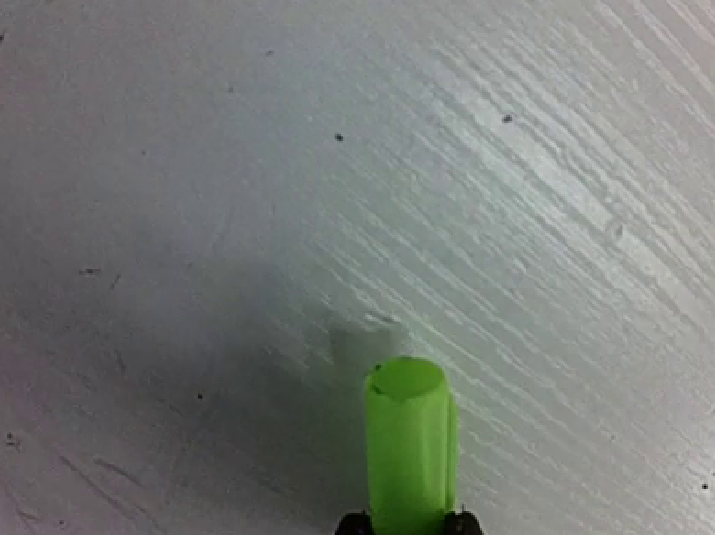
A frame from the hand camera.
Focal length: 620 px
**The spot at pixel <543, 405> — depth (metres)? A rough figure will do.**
That's 0.10 m.

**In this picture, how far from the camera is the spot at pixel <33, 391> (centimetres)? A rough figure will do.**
I'd say 9 cm.

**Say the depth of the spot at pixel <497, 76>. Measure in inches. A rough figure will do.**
That's 3 in.

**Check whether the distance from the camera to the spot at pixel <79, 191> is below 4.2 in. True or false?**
True.

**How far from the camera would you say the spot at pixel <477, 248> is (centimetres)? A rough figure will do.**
Its depth is about 9 cm.

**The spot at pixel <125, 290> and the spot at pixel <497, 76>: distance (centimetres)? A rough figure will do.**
Best guess: 6 cm.

